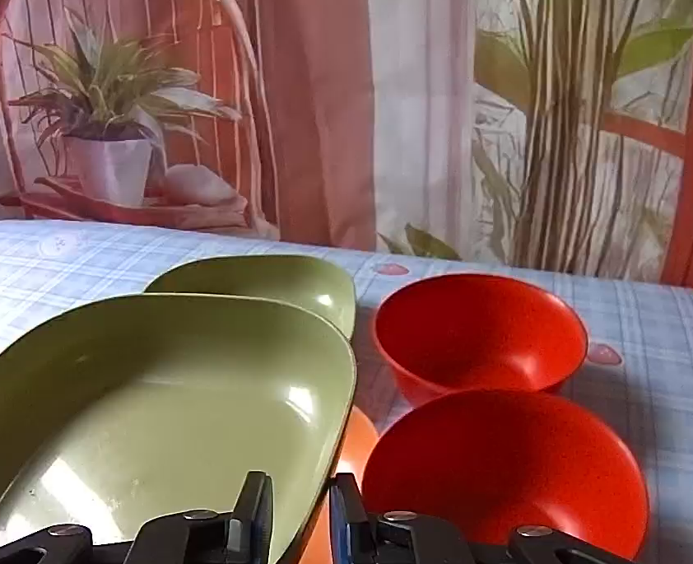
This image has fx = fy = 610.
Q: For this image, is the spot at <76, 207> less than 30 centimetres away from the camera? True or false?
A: false
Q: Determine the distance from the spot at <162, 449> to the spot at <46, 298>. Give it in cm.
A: ~35.4 centimetres
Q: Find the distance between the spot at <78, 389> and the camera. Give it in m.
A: ~0.202 metres
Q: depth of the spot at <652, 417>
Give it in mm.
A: ~325 millimetres
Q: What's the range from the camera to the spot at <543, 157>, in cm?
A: ~51.9 centimetres
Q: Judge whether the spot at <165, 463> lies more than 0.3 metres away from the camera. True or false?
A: false
